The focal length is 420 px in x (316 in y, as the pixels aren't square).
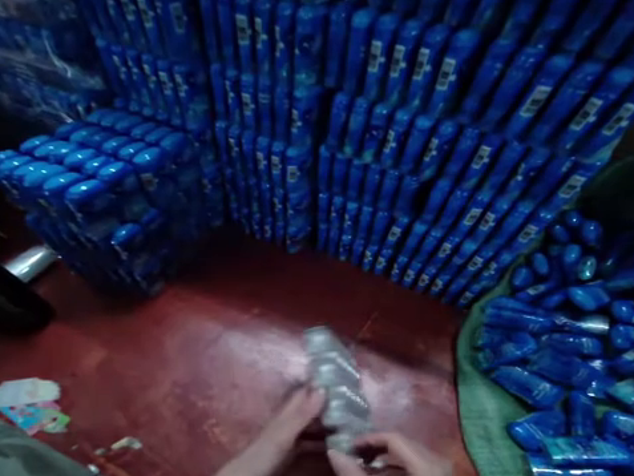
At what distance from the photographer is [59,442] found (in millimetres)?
374

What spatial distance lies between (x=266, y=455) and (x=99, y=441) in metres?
0.21

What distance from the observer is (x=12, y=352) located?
0.45m

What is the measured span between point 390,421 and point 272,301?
0.23m

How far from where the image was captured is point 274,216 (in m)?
0.55

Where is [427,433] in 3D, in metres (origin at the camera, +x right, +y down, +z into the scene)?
(0.113, 0.265, 0.387)

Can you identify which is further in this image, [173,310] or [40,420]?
[173,310]

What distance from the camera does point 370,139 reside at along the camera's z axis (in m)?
0.41

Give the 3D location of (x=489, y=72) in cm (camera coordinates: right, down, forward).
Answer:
(11.6, -14.3, 31.4)

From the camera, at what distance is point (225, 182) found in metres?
0.55

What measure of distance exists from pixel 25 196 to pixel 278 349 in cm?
31.9

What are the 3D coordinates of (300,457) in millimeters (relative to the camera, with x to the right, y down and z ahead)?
(-15, 274, 352)

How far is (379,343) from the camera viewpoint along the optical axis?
1.568 feet

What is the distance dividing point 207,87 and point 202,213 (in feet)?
0.66

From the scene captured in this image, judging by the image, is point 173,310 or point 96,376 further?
point 173,310

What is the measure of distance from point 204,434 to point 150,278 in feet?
0.80

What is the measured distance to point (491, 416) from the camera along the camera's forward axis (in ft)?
1.28

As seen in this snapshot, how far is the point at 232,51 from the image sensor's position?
1.337 ft

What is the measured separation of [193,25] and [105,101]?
16.2cm

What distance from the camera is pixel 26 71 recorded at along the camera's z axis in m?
0.48
